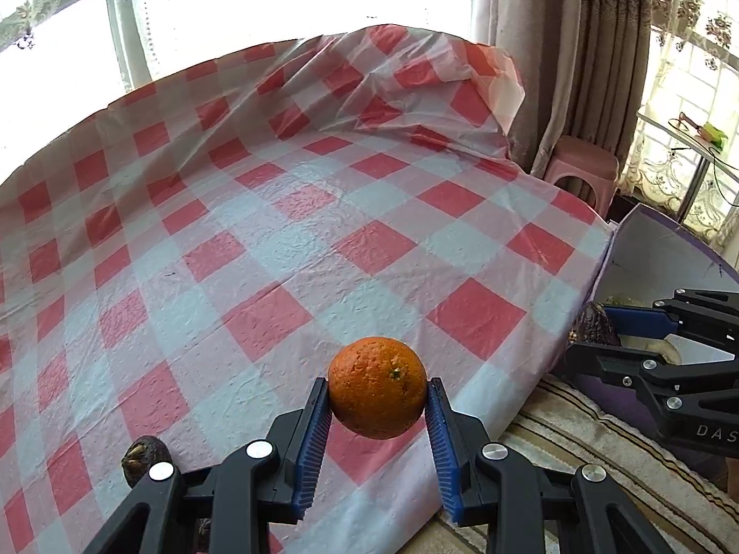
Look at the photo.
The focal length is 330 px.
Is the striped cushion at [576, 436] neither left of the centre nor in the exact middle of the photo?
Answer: yes
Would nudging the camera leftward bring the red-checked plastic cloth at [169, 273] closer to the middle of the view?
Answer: yes
